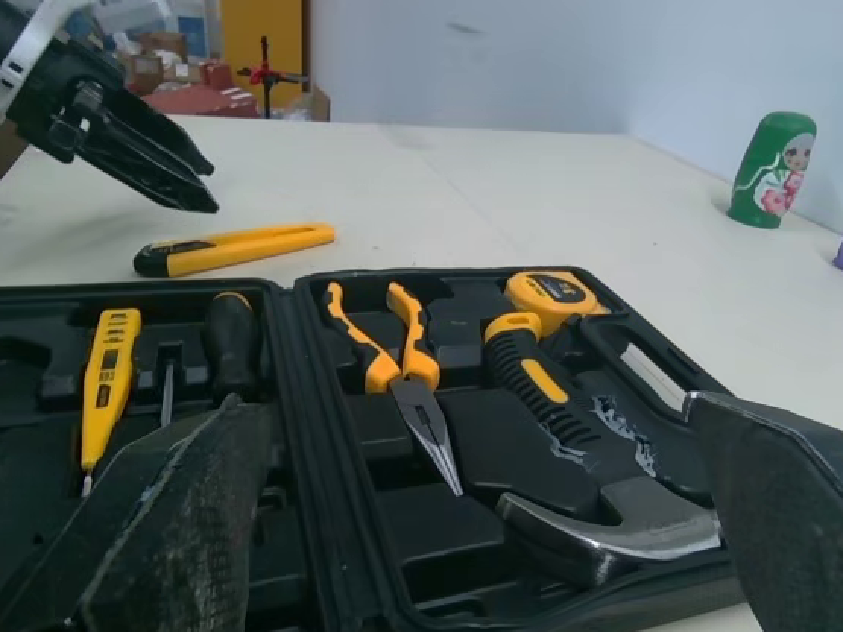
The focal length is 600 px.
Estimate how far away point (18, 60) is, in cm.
31.1
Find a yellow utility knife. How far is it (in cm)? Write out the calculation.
Position in the image: (211, 251)
Edges: (133, 264), (335, 235)
Size in pixels = sqrt((335 - 133)**2 + (264 - 235)**2) = 204 px
Physical size ~ 14.0 cm
Depth = focal length * physical size / size in pixels = 600 * 14.0 / 204 = 41.2 cm
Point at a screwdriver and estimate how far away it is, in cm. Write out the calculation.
Position in the image: (233, 345)
Edges: (205, 350), (258, 343)
Size in pixels = sqrt((258 - 205)**2 + (350 - 343)**2) = 53 px
Physical size ~ 2.3 cm
Depth = focal length * physical size / size in pixels = 600 * 2.3 / 53 = 26.0 cm
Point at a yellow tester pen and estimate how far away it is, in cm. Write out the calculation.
Position in the image: (107, 380)
Edges: (84, 398), (124, 405)
Size in pixels = sqrt((124 - 84)**2 + (405 - 398)**2) = 41 px
Physical size ~ 1.6 cm
Depth = focal length * physical size / size in pixels = 600 * 1.6 / 41 = 23.4 cm
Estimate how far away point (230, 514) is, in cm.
7.8
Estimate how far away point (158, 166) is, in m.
0.37
